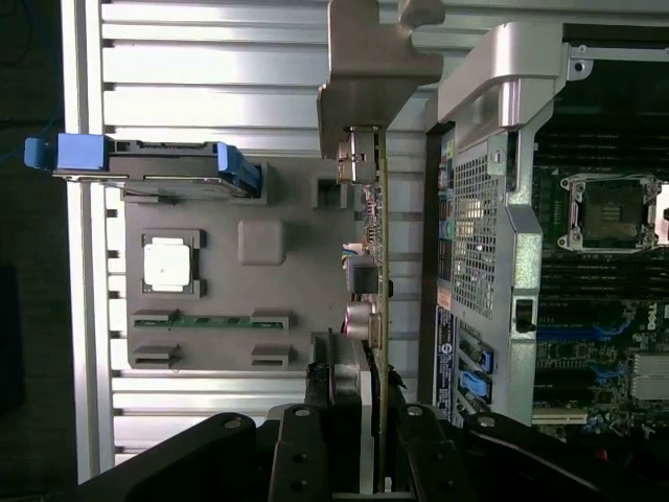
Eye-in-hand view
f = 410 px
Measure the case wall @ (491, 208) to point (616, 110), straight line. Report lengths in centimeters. Around 19.8 cm.
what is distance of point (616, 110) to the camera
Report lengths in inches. Around 14.2 in.
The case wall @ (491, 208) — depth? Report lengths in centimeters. Around 27.1 cm.
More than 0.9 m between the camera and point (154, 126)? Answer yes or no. No.
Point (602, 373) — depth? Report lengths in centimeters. Around 39.6 cm.
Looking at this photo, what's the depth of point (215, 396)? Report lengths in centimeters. Around 40.9 cm.
